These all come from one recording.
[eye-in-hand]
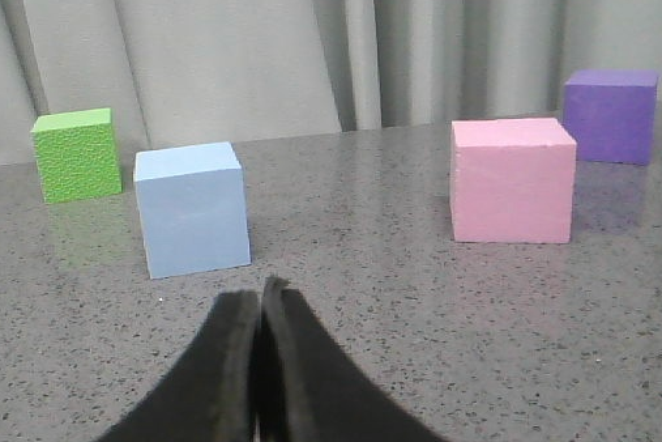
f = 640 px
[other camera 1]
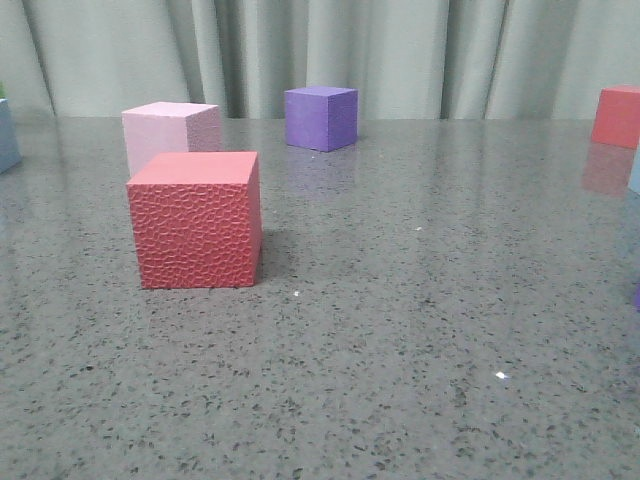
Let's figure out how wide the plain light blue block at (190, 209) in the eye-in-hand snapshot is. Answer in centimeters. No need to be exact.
Approximately 6 centimeters.
